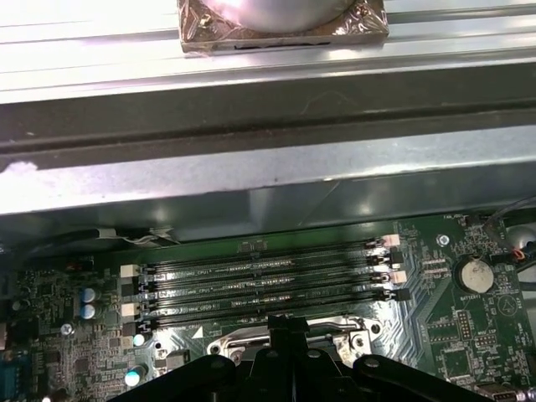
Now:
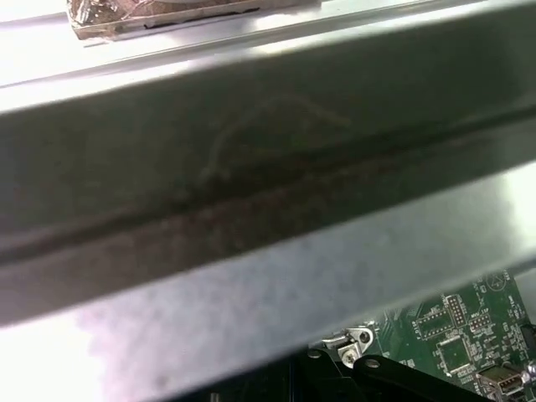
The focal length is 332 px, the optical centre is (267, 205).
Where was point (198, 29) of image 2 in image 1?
[276, 54]
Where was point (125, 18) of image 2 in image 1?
[221, 39]
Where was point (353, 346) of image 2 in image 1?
[363, 332]
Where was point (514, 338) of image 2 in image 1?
[518, 363]
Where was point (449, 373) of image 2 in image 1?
[448, 378]
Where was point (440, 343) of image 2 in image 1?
[445, 351]
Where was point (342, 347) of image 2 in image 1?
[354, 331]
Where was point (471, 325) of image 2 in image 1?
[477, 341]
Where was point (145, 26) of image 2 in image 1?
[235, 47]
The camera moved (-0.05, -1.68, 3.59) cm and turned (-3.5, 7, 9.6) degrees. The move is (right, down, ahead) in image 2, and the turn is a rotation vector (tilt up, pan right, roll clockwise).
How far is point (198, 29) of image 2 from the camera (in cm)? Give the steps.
Same point in image 1: (276, 54)
Lens distortion: small
Corrected for the turn = (276, 54) rotated by (3.5, -7, -9.6) degrees = (207, 31)
Parallax in x = 207 − 198 = 9 px, too small to triangulate
Depth by eye ≈ 20.6 cm
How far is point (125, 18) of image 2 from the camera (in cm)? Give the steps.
Same point in image 1: (221, 39)
Lens distortion: small
Corrected for the turn = (221, 39) rotated by (3.5, -7, -9.6) degrees = (146, 22)
Parallax in x = 146 − 125 = 21 px
Pixels from centre = 146 − 267 = -121 px
Depth = (focal length × move right − pixels from centre × move ahead) ÷ parallax = (332 × (-0.05) − (-121) × 3.59) ÷ 21 = (-16.6 − (-434.39)) ÷ 21 = 417.79 ÷ 21 = 19.9 cm
